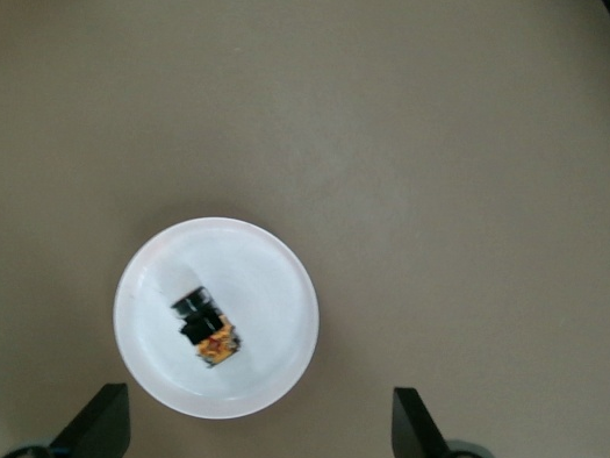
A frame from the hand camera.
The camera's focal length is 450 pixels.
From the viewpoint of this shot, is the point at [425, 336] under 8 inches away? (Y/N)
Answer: N.
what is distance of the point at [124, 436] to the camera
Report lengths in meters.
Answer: Approximately 0.146 meters.
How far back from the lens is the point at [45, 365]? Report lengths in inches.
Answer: Approximately 16.5 inches.
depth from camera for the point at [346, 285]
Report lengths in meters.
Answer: Approximately 0.425 meters.
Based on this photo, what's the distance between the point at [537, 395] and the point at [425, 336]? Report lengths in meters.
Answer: Approximately 0.123 meters.
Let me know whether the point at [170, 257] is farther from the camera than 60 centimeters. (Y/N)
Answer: N.
